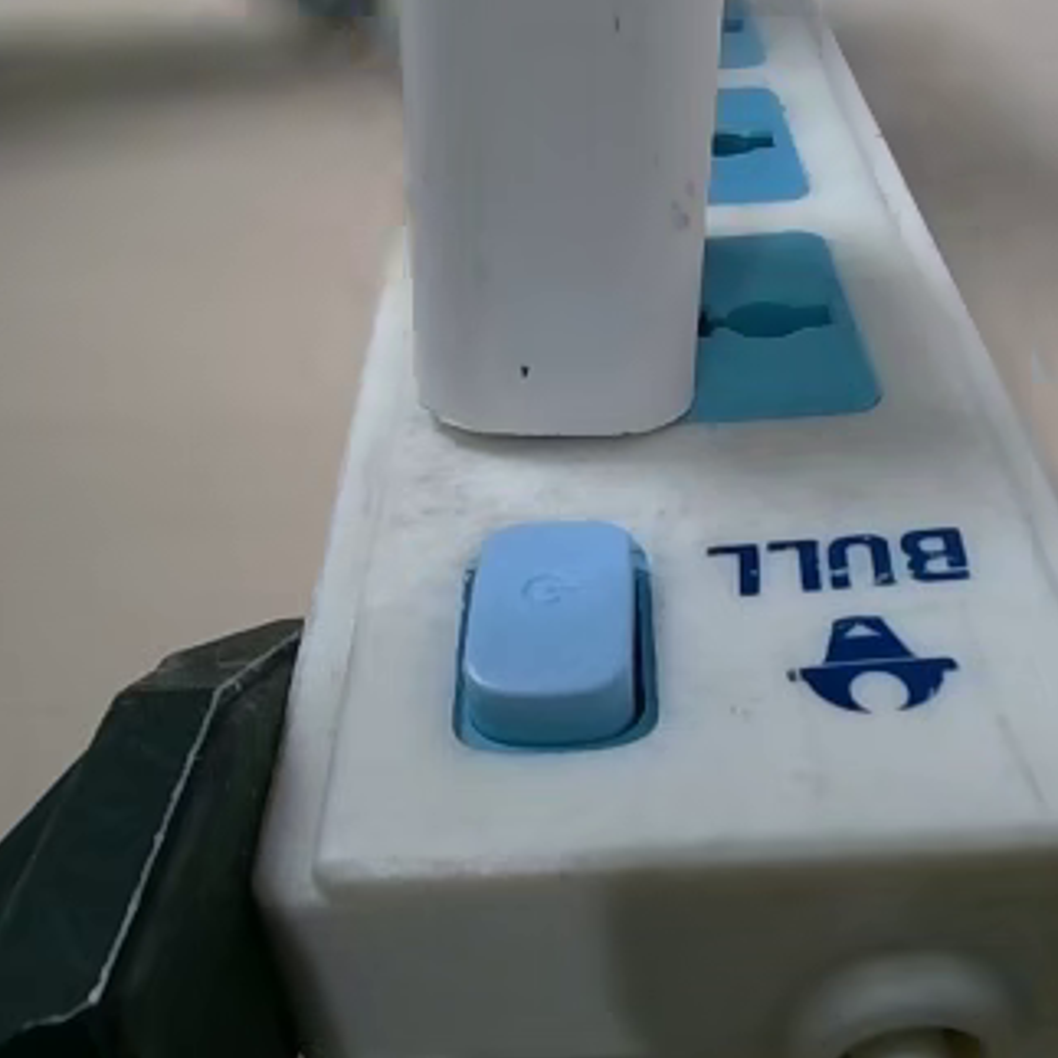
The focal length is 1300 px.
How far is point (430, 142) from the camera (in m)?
0.088
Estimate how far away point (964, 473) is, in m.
0.094
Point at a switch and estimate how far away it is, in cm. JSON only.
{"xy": [551, 633], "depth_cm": 7.8}
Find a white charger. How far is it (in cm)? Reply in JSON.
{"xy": [558, 99], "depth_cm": 8.4}
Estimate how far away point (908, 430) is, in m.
0.098
